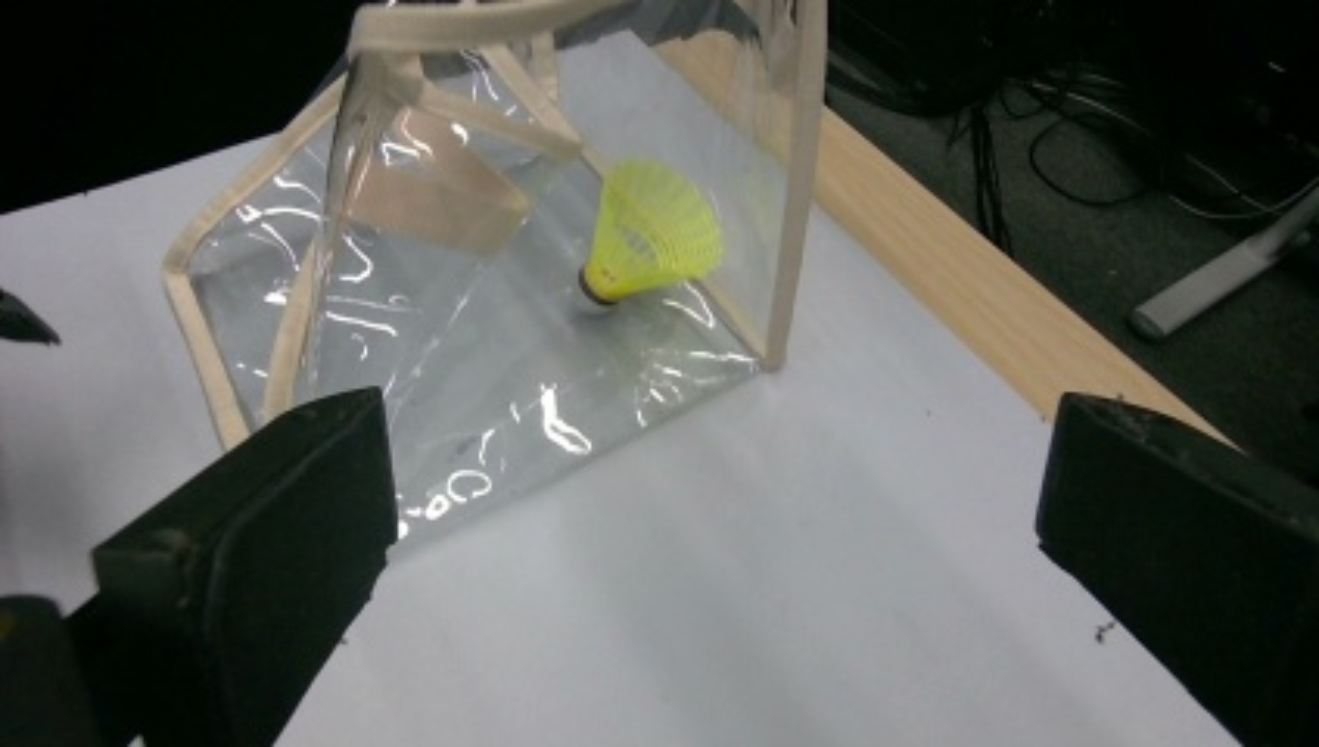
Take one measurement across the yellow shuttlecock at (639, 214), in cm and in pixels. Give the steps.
Physical size ≈ 6.4 cm
Opposite edges: (624, 160), (660, 288)
Size in pixels = √((660 − 624)² + (288 − 160)²) = 133 px
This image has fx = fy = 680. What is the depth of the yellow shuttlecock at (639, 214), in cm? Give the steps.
Distance = focal length × physical size ÷ size in pixels = 680 × 6.4 ÷ 133 = 32.7 cm
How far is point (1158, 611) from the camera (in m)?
0.074
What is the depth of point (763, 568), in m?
0.296
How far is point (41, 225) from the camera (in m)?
0.374
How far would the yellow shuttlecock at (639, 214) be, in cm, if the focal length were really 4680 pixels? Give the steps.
Distance = focal length × physical size ÷ size in pixels = 4680 × 6.4 ÷ 133 = 225.2 cm
